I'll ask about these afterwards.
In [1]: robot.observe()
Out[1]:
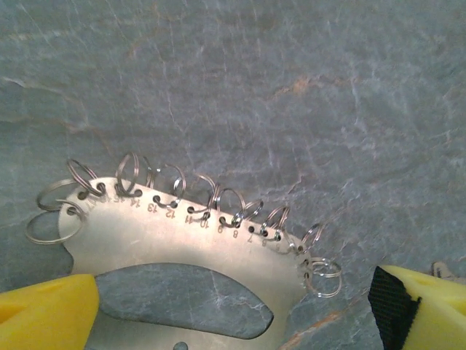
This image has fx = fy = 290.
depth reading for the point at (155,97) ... 16.9 centimeters
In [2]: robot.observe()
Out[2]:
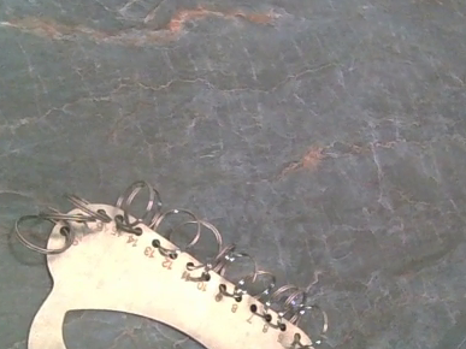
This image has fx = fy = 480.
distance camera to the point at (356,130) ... 32.9 centimeters
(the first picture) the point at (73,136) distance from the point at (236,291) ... 12.2 centimeters
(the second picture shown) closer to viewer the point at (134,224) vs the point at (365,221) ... the point at (134,224)
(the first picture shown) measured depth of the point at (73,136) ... 14.5 centimeters
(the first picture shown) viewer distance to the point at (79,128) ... 14.7 centimeters
